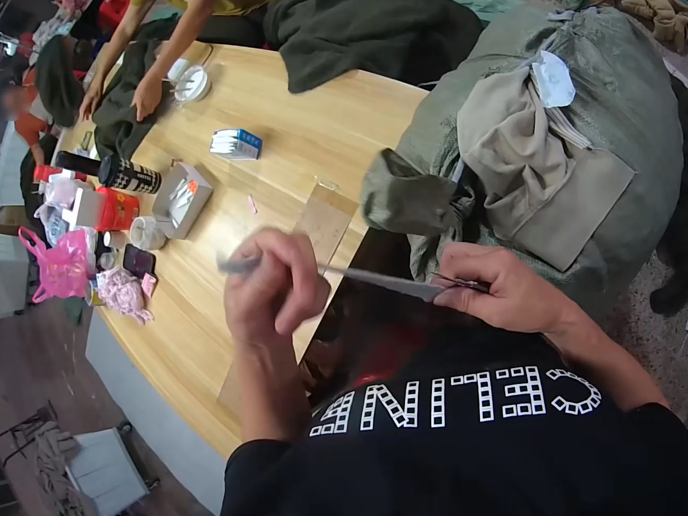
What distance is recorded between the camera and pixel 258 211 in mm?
685

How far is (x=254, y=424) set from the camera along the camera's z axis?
1.057 feet

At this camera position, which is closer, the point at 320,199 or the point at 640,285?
the point at 320,199

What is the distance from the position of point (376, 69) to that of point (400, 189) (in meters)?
0.491

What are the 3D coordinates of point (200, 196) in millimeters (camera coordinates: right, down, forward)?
(-360, -152, 751)

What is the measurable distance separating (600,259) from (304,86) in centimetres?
65.4

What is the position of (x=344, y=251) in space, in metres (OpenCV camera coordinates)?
(0.002, -0.013, 0.614)

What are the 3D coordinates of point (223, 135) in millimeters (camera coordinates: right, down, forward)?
(-265, -264, 642)

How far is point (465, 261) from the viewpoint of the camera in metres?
0.248

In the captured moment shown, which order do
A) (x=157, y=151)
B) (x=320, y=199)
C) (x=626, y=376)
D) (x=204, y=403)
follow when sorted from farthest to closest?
(x=157, y=151), (x=204, y=403), (x=320, y=199), (x=626, y=376)

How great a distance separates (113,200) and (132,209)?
89 mm

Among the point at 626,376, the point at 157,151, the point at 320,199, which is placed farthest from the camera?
the point at 157,151

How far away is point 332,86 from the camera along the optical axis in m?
0.642

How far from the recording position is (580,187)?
0.314 metres

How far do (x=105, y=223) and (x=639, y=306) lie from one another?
190.5 centimetres

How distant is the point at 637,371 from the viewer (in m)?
0.191

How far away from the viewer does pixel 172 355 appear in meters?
0.779

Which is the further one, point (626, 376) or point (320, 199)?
point (320, 199)

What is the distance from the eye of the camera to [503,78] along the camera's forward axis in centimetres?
32.5

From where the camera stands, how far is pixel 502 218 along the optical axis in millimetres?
371

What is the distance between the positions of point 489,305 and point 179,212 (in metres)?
0.779

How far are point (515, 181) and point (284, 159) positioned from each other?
474 millimetres
